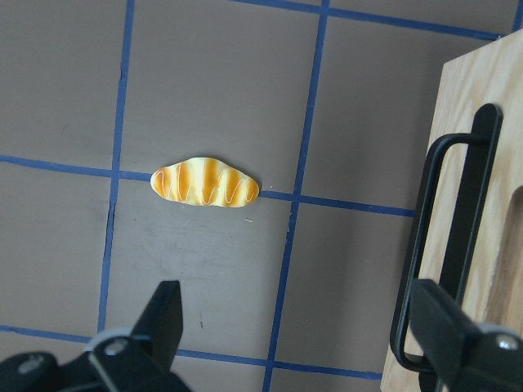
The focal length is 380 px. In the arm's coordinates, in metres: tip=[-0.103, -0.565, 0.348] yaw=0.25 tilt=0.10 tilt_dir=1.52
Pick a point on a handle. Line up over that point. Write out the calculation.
Handle: at (458, 237)
Spot straight below the gripper: (275, 193)
Error right in the picture: about 0.124 m
Error up in the picture: about -0.006 m
Picture right, in the arm's axes = (cos(yaw), sin(yaw)) = (cos(0.25), sin(0.25)) = (0.969, 0.247)
Picture up, in the arm's axes = (-sin(yaw), cos(yaw)) = (-0.247, 0.969)
Move = error right * picture right + error up * picture up = 0.124 * (0.969, 0.247) + (-0.006) * (-0.247, 0.969) = (0.122, 0.025) m
Target = tip + move = (-0.103, -0.565) + (0.122, 0.025) = (0.019, -0.540) m
Length of the move = sqrt(0.122^2 + 0.025^2) = 0.125 m
Lined up already (within 0.02 m)? 0.125 >= 0.02, so no
